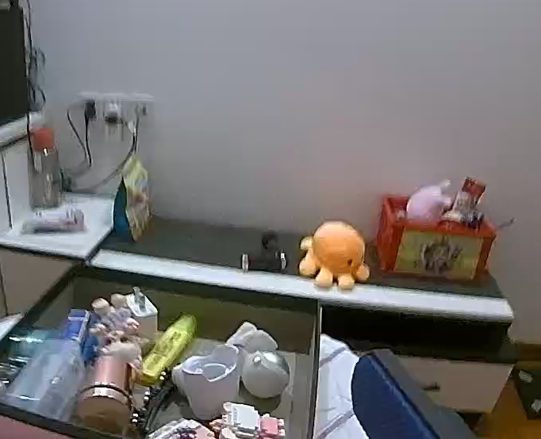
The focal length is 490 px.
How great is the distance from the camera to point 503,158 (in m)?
1.397

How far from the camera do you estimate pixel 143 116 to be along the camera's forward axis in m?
1.426

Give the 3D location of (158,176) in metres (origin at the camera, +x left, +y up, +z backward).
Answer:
(0.348, 0.135, -1.493)

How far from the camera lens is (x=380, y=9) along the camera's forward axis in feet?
4.166

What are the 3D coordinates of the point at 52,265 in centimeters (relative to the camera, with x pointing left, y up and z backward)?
(57.1, -12.6, -119.9)

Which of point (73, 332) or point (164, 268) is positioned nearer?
point (73, 332)

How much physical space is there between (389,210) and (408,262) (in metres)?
0.158

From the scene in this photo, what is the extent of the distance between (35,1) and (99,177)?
2.027ft

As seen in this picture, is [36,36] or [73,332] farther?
[36,36]

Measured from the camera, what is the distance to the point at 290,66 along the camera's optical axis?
1.348 meters

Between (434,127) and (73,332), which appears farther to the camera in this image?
(434,127)

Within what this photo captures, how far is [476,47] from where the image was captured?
4.221ft

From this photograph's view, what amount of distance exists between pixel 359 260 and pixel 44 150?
0.965 m

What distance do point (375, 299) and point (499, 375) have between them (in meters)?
0.449

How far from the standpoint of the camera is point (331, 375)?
1.526ft

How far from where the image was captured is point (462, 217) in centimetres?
135.6

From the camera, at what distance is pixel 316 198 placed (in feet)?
4.867

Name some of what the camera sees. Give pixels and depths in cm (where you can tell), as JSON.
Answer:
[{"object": "low black-and-white cabinet", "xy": [313, 287]}, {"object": "red crate", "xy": [436, 247], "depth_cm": 128.9}]
